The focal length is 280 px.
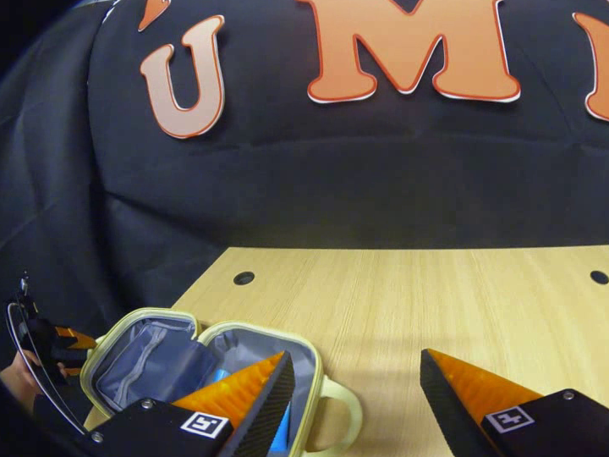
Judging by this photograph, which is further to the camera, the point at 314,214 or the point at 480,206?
the point at 314,214

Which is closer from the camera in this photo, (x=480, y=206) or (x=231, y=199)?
(x=480, y=206)

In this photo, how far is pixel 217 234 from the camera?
28.77 inches

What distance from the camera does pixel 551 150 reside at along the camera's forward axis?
1.057ft

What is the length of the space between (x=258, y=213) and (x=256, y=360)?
1.241 ft

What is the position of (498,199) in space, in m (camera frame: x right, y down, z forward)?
(0.374, -0.070, 0.431)

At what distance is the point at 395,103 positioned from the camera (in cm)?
39.4

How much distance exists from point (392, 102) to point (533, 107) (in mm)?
254

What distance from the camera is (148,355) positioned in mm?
402

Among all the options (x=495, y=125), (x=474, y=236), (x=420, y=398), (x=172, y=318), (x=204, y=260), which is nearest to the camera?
(x=420, y=398)

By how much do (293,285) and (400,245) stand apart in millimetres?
259

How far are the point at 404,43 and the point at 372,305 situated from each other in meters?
0.529

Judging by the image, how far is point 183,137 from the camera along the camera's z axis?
0.575 metres

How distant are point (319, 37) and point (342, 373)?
0.624 metres

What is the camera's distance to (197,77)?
478mm

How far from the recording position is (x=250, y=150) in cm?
54.3

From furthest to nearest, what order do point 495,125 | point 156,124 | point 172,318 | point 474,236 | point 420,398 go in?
1. point 156,124
2. point 474,236
3. point 172,318
4. point 495,125
5. point 420,398

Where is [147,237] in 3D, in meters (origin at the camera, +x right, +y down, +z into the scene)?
(-0.515, 0.027, 0.780)

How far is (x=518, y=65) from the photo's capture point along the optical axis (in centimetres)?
25.9

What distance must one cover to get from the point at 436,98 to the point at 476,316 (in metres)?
0.431

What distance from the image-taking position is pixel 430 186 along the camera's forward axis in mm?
469

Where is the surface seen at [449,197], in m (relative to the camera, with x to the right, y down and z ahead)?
(0.277, -0.071, 0.470)

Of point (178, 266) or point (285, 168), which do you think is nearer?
point (285, 168)
